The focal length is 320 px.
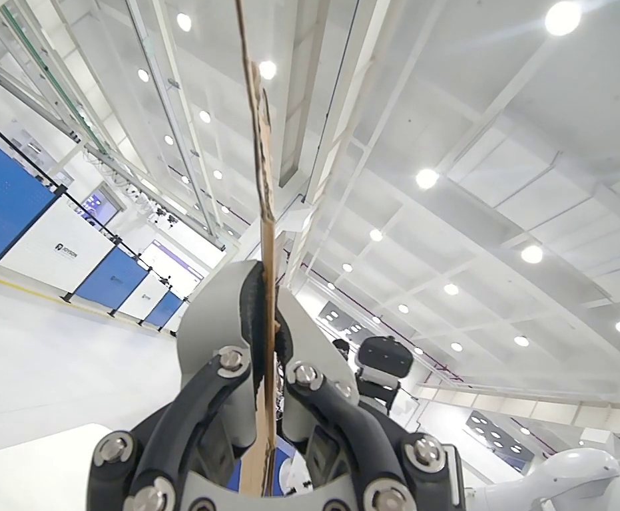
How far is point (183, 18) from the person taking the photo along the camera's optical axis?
3948mm

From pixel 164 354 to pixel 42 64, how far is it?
4910 millimetres

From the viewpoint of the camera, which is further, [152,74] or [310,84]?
[152,74]

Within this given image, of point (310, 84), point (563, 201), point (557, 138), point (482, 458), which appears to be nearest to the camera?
point (557, 138)

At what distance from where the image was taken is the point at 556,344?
4664 millimetres

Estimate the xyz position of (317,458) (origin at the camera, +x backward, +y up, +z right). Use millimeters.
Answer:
(-79, -54, 3)

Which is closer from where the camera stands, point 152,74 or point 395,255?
point 152,74

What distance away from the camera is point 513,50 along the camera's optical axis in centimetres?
248.7

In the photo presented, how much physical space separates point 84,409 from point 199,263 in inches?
184.71

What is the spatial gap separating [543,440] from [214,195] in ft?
27.008

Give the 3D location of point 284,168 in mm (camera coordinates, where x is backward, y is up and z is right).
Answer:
(-4846, 1270, -378)

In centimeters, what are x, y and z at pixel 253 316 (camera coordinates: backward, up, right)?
(-10.8, -2.1, -1.9)

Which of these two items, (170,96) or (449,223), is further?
(170,96)

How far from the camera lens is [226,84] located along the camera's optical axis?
444.9cm

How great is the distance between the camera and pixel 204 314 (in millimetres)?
101

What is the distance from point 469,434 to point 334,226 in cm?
500.7

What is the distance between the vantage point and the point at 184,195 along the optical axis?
6807 mm

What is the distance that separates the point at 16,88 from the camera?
4.307 metres

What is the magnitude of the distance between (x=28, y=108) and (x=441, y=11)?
5781mm

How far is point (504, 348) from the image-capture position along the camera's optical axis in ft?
17.880

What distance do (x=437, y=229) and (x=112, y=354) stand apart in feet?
14.030

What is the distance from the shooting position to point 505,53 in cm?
253.1

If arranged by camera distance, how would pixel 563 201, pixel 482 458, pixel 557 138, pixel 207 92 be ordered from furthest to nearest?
1. pixel 482 458
2. pixel 207 92
3. pixel 563 201
4. pixel 557 138
